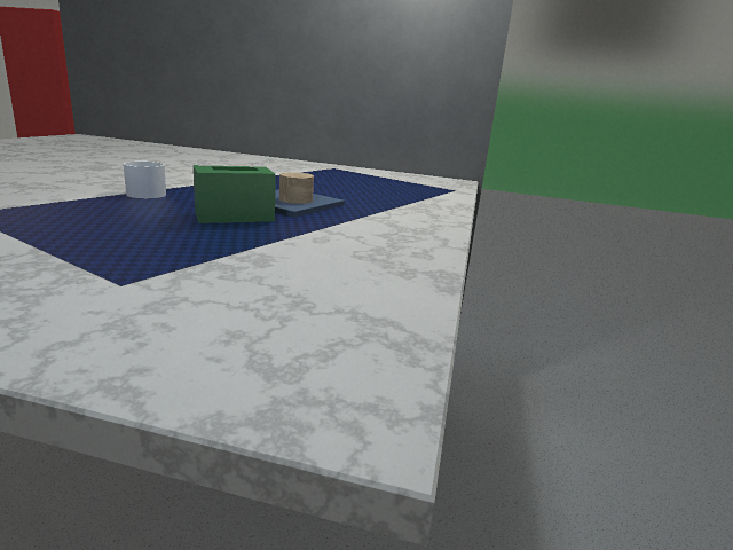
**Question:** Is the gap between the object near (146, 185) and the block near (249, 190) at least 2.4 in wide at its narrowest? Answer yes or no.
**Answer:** Yes

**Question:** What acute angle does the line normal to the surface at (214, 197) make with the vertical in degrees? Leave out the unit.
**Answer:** 90

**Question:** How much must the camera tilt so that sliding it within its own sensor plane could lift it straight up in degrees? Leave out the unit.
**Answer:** 20

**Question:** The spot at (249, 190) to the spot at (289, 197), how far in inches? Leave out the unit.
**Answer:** 3.9

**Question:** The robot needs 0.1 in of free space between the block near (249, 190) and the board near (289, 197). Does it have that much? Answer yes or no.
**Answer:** Yes

